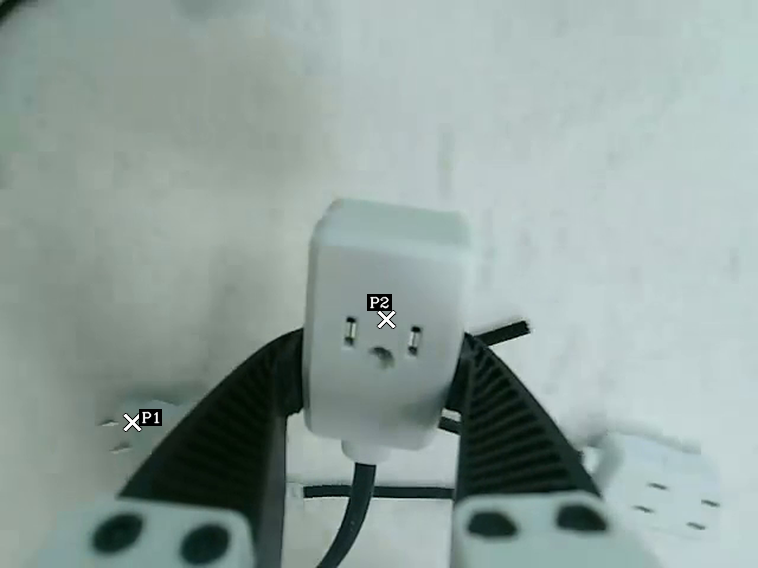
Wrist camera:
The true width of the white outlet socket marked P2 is thirty-four millimetres.
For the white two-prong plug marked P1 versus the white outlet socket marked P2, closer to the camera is the white outlet socket.
